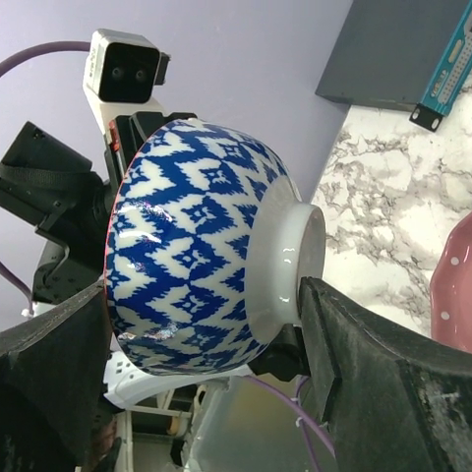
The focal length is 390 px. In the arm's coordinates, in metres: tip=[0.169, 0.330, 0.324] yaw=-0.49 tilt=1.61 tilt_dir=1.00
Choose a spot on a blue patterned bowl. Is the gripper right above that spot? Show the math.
Blue patterned bowl: pixel (213, 235)
Where the gripper would land: right of the picture
Offset right in the picture ≈ 0.030 m (measured parallel to the ground, though from here the point appears left of the landing spot)
Offset up in the picture ≈ -0.003 m
Picture right, in the arm's axes = (cos(yaw), sin(yaw)) = (cos(-0.49), sin(-0.49)) = (0.882, -0.471)
Picture up, in the arm's axes = (-sin(yaw), cos(yaw)) = (0.471, 0.882)
Move = offset right × picture right + offset up × picture up = 0.030 × (0.882, -0.471) + (-0.003) × (0.471, 0.882) = (0.025, -0.017) m
Target = tip + move = (0.169, 0.330) + (0.025, -0.017) = (0.194, 0.313) m
Length of the move = √(0.025² + (-0.017)²) = 0.030 m
Lined up (within 0.02 m)? 0.030 ≥ 0.02, so no
